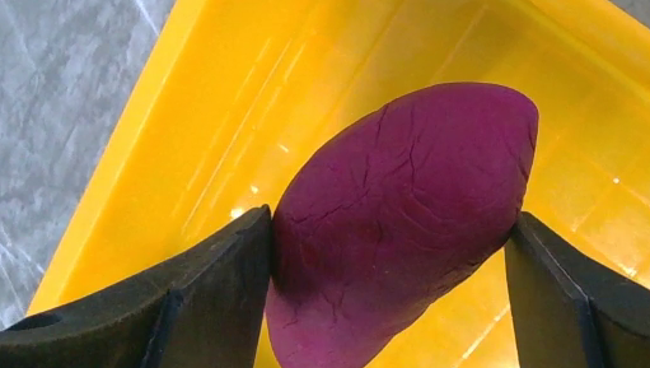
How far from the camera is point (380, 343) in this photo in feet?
0.502

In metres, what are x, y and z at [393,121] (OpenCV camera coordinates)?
(0.017, -0.015, 0.131)

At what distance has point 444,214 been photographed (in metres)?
0.122

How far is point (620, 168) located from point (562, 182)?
0.022m

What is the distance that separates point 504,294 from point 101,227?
165 mm

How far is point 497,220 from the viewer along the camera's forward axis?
0.124 m

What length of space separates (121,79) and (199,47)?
10.5cm

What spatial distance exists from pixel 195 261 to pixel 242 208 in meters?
0.165

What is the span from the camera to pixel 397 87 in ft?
0.743

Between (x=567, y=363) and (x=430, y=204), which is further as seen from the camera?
(x=430, y=204)

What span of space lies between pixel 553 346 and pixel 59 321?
0.254 ft

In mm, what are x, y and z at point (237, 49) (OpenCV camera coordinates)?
(-33, -52, 218)

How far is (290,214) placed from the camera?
14.2cm

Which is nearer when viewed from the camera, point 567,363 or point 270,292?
point 567,363

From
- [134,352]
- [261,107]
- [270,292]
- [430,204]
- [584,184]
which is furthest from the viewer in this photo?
[261,107]

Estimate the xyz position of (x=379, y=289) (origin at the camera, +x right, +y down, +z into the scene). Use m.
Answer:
(0.014, 0.025, 0.135)

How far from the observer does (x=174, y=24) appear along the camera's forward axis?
0.636 ft

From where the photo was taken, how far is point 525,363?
0.389 ft

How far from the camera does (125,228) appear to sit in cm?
25.0

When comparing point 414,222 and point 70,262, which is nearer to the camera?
point 414,222

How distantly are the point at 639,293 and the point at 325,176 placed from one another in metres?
0.077

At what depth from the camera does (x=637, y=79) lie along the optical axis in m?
0.138

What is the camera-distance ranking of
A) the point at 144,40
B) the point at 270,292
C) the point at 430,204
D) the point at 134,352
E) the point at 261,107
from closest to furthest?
the point at 134,352 → the point at 430,204 → the point at 270,292 → the point at 261,107 → the point at 144,40
